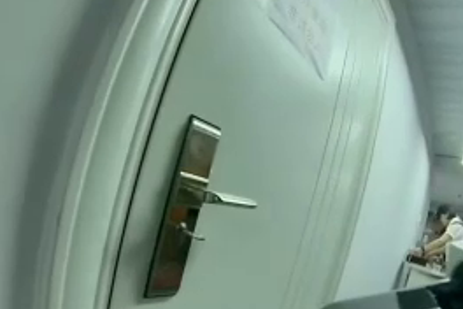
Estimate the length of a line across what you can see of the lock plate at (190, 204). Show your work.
Real span ≈ 32.4 cm
Opposite edges: (161, 297), (206, 122)
Apparent span = √((206 - 161)² + (297 - 122)²) = 181 px
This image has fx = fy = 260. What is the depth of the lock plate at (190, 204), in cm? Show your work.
Depth = focal length × real span / apparent span = 260 × 32.4 / 181 = 46.5 cm
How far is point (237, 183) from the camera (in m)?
0.551
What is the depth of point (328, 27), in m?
0.705
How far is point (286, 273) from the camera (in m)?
0.776
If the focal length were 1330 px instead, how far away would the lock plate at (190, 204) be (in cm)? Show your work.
Depth = focal length × real span / apparent span = 1330 × 32.4 / 181 = 238.1 cm
